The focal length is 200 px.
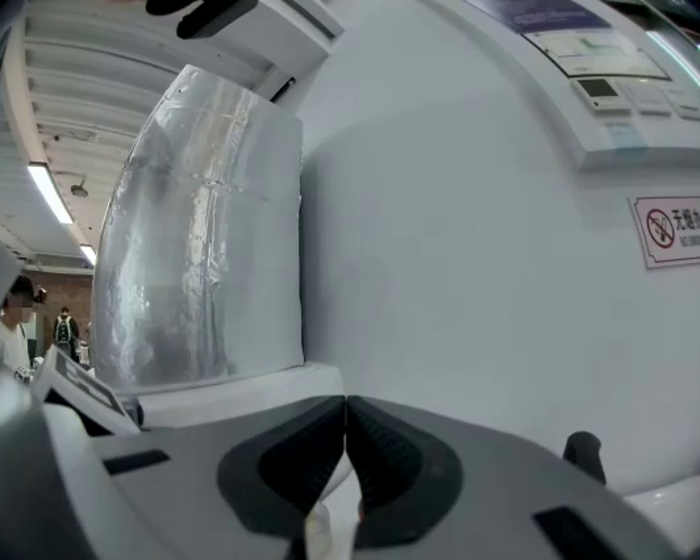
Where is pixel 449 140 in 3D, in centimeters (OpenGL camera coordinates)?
(19.7, 28.1, -33.5)

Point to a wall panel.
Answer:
(590, 44)

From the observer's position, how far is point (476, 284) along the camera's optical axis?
0.282 metres

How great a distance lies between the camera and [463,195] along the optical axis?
1.023 ft

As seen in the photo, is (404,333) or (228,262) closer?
(228,262)

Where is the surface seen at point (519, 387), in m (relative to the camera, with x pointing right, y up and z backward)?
(0.250, -0.150, -0.216)

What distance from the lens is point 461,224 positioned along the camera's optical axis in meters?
0.310

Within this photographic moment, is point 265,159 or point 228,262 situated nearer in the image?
point 228,262

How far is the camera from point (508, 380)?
0.748ft

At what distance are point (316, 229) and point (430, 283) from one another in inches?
12.92

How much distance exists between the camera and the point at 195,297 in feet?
0.824

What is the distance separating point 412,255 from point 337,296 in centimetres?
18.6

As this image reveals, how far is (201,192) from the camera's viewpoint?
0.913 feet

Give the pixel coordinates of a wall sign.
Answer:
[687,226]

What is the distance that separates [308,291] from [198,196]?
32.0 centimetres

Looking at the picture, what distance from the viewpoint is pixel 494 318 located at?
0.259m

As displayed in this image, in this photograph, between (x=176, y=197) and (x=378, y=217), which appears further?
(x=378, y=217)

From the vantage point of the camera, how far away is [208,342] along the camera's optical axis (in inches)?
9.96

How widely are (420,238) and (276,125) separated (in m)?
0.455
